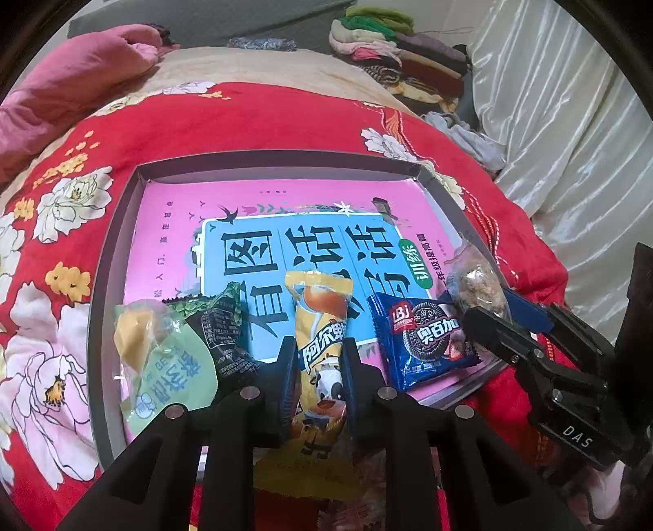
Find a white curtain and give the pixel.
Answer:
[571,123]

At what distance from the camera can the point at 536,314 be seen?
0.126 m

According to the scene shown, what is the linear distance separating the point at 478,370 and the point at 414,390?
0.184 ft

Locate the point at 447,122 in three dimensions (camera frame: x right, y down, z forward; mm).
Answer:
(754, -941, 1154)

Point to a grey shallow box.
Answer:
[106, 262]

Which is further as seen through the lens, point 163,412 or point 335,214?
point 335,214

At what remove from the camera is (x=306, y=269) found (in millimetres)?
176

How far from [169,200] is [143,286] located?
0.083m

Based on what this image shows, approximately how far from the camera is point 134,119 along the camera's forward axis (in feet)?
0.796

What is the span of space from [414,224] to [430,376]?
0.155 meters

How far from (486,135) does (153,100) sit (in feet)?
5.766

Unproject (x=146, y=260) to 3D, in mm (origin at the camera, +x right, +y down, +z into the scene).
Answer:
(-125, -14, 148)

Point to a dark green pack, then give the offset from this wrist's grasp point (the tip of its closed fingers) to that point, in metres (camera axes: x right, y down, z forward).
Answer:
(220, 323), offset (-0.049, -0.014, -0.015)

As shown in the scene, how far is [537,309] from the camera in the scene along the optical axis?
12.6cm

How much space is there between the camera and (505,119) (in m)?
1.044

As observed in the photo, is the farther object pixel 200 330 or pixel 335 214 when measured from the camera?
pixel 335 214

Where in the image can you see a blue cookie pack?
[420, 343]

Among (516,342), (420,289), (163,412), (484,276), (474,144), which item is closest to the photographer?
(163,412)

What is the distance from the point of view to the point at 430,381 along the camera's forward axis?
0.483 feet

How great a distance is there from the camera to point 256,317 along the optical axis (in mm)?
150

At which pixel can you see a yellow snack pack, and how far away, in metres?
(323, 319), 0.103 metres

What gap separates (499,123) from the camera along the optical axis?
1.094 meters
